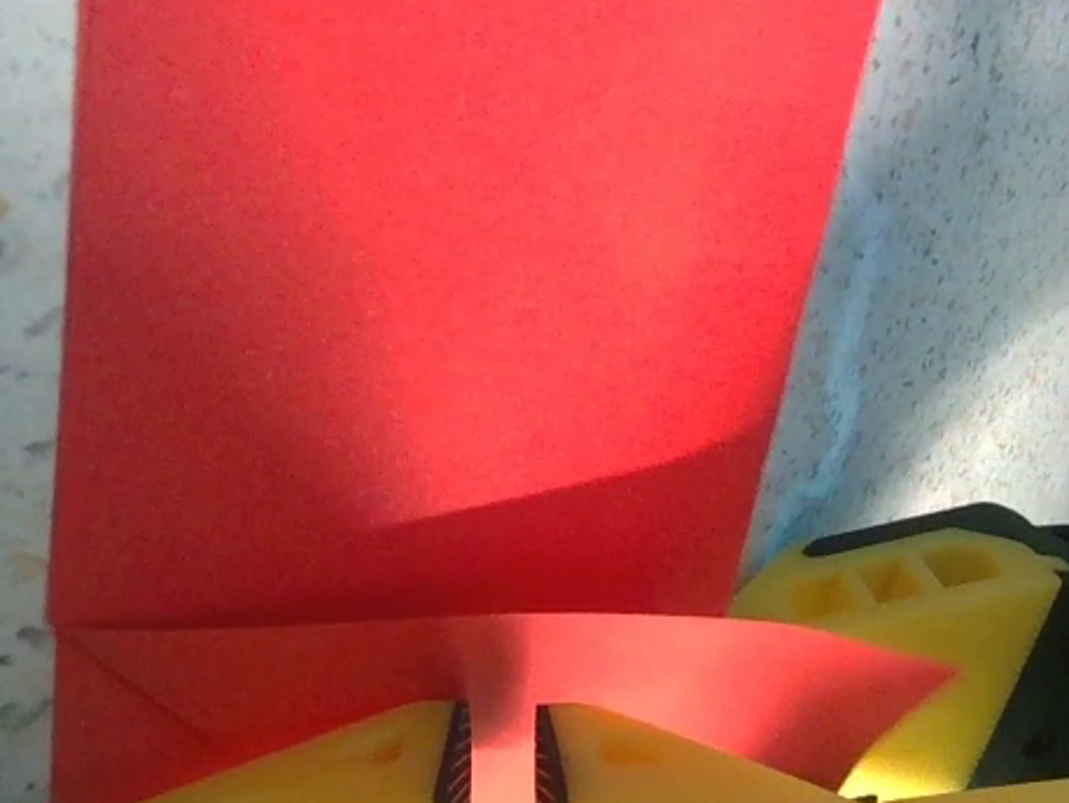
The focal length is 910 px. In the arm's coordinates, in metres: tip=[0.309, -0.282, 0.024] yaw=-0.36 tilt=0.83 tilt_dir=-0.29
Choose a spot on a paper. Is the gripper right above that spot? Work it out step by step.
Paper: pixel (467, 206)
Where the gripper would land: (474, 726)
Error right in the image ≈ 0.006 m
Error up in the image ≈ 0.052 m
Image right, in the arm's axes = (cos(yaw), sin(yaw)) = (cos(-0.36), sin(-0.36)) = (0.936, -0.352)
Image up, in the arm's axes = (-sin(yaw), cos(yaw)) = (0.352, 0.936)
Move = error right × image right + error up × image up = 0.006 × (0.936, -0.352) + 0.052 × (0.352, 0.936) = (0.024, 0.047) m
Goal = tip + move = (0.309, -0.282) + (0.024, 0.047) = (0.333, -0.235) m
Distance to move = √(0.024² + 0.047²) = 0.053 m
Lined up (within 0.02 m)? 0.053 ≥ 0.02, so no
